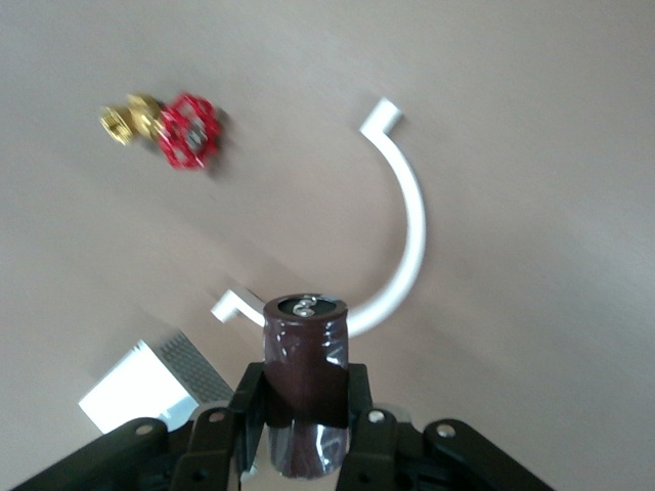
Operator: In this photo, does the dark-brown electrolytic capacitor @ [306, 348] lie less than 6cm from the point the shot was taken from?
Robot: Nope
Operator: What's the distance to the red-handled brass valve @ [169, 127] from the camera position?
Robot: The estimated depth of the red-handled brass valve @ [169, 127] from the camera is 25.2cm.
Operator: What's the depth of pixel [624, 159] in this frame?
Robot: Pixel [624, 159] sits 23.9cm from the camera.
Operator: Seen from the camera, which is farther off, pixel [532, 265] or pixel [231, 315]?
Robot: Ranking pixel [532, 265] and pixel [231, 315] by depth, the farther comes out as pixel [231, 315].
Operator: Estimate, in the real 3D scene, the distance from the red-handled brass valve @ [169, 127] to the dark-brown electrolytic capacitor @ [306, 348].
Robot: The segment joining the red-handled brass valve @ [169, 127] and the dark-brown electrolytic capacitor @ [306, 348] has a length of 18.9cm.
